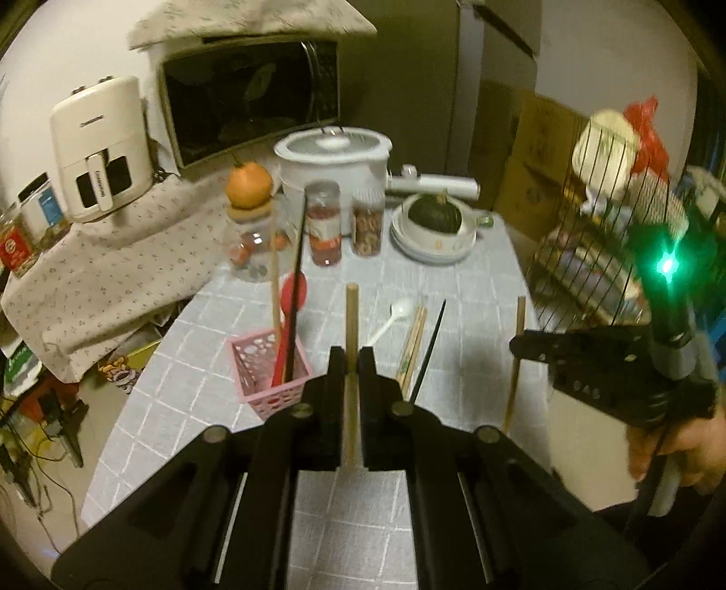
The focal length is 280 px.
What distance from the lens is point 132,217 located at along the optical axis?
0.45 m

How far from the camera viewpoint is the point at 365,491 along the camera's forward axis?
0.25m

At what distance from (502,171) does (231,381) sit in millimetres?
1207

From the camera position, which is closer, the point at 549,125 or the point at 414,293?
the point at 414,293

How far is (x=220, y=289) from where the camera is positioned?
46.7 centimetres

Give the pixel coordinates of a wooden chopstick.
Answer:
[350,326]

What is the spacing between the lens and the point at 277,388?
240 millimetres

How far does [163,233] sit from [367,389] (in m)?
0.65

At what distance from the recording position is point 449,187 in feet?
1.78

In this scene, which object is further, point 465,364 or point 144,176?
point 144,176

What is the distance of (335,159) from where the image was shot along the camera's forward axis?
436 mm

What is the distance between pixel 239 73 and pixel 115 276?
518 mm

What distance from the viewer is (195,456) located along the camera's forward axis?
0.179 feet

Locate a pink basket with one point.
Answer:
(267,367)

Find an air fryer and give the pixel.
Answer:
(100, 145)

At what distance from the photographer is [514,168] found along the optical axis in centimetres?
93.7

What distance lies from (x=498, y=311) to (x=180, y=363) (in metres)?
0.52

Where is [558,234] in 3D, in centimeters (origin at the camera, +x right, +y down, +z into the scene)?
(45.7, -11.3, 48.1)

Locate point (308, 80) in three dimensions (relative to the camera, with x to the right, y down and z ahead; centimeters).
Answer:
(-10.2, -49.9, 53.7)

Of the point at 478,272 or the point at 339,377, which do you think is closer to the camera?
the point at 339,377
